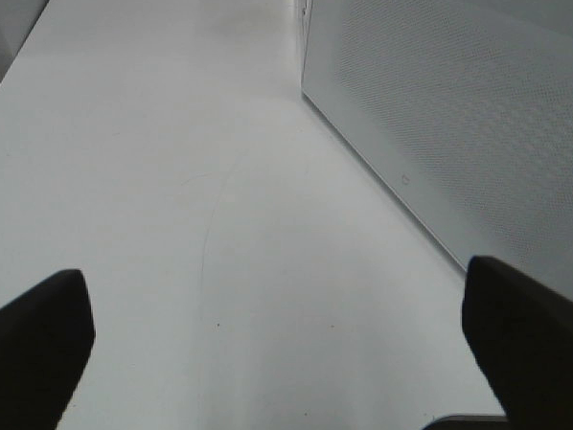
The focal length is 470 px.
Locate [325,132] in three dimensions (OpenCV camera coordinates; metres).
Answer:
(0.042, -0.090, 0.510)

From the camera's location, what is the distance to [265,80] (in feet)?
1.820

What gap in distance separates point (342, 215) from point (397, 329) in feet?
0.379

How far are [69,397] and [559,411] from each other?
102 mm

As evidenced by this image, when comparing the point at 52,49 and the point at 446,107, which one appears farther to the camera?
the point at 52,49

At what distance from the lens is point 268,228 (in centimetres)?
43.0

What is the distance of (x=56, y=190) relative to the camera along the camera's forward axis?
438 millimetres

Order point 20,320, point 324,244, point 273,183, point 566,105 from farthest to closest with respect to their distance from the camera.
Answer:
point 273,183
point 324,244
point 566,105
point 20,320

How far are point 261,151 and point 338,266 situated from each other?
0.493 feet

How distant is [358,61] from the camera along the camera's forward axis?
42.3cm

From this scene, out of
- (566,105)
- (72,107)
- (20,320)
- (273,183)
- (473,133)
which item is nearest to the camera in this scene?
(20,320)

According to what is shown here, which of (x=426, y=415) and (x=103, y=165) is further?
(x=103, y=165)

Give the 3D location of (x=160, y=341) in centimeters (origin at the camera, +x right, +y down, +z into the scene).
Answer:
(-9.5, 9.5, 36.2)

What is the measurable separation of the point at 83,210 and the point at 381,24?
11.97 inches

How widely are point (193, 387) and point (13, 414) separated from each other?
0.881ft

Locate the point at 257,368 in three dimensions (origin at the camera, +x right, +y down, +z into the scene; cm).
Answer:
(-2.2, 11.2, 35.5)

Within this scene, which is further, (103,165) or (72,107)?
(72,107)

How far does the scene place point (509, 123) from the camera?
0.309 metres

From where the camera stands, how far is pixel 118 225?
1.377ft

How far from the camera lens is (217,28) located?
613mm

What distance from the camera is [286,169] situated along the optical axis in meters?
0.474

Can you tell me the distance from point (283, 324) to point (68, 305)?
279 mm

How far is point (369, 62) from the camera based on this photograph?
1.347ft
